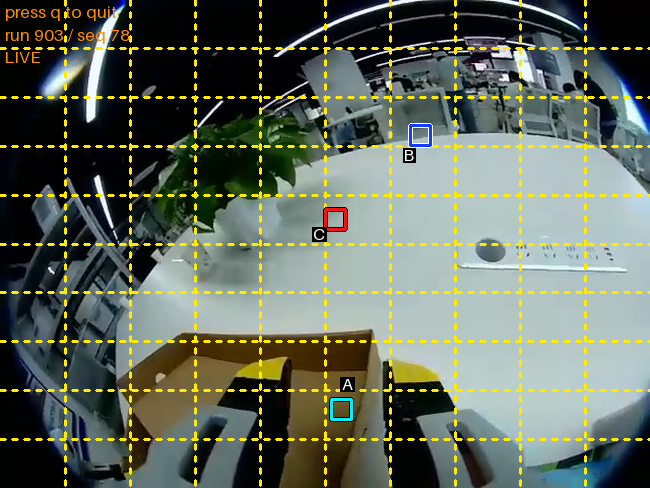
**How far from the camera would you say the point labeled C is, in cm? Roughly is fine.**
42

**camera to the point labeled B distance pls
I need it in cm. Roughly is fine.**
128

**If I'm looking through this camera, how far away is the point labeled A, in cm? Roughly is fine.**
14

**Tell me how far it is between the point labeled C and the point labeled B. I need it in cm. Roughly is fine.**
134

